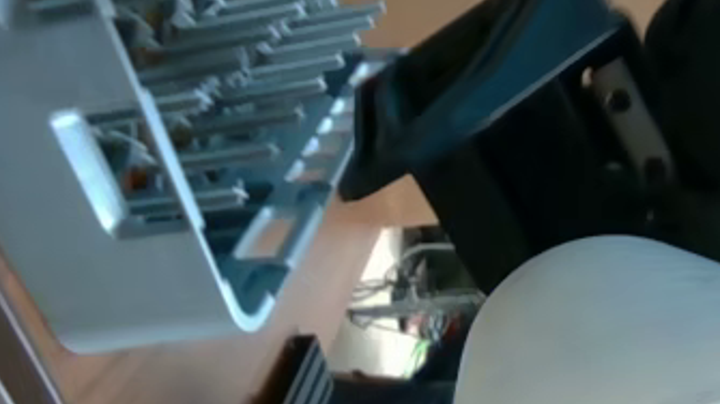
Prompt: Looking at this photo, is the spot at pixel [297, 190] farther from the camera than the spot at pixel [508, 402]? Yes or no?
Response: Yes.

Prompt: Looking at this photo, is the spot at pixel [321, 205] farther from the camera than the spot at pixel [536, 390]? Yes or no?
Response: Yes.

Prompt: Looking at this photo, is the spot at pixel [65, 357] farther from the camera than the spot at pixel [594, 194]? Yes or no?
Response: Yes.

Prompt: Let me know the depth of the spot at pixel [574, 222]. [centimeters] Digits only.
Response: 18.3

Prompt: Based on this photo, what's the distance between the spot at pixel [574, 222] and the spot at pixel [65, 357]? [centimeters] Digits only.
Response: 29.0

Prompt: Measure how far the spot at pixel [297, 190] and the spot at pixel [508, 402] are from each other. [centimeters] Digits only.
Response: 37.9

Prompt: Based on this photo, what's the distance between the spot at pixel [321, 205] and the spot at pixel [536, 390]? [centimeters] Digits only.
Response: 38.8

